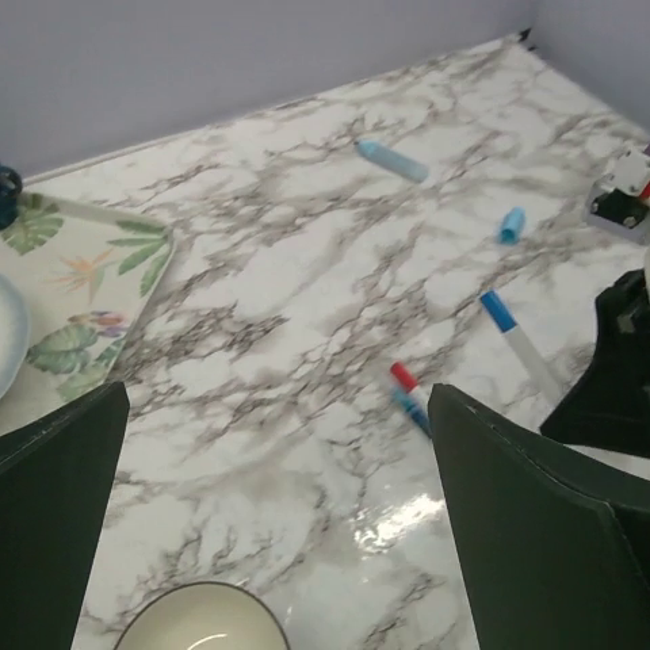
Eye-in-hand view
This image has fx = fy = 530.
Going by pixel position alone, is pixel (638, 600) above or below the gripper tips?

below

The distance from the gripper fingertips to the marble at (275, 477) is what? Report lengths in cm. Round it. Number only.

31

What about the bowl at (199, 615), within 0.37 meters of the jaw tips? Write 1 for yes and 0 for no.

1

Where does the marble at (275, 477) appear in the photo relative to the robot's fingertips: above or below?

below

